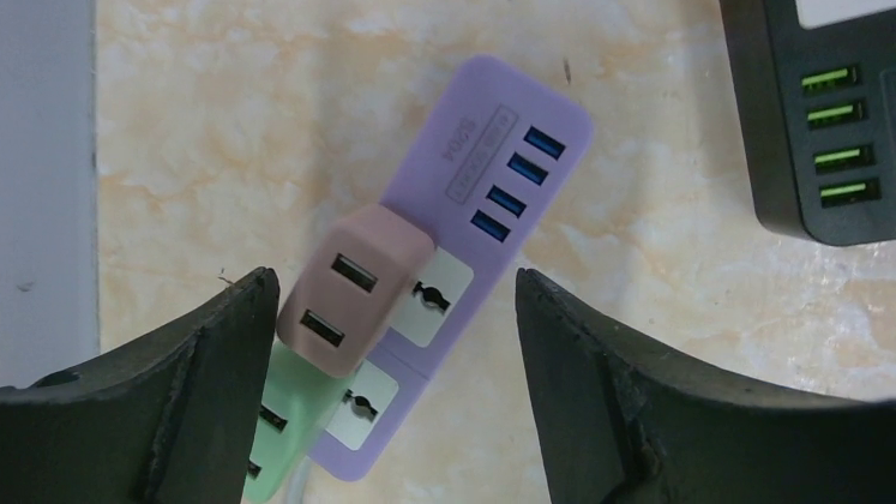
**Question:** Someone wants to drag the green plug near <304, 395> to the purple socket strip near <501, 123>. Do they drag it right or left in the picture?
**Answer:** right

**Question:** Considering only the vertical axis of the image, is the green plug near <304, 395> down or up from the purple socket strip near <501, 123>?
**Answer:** down

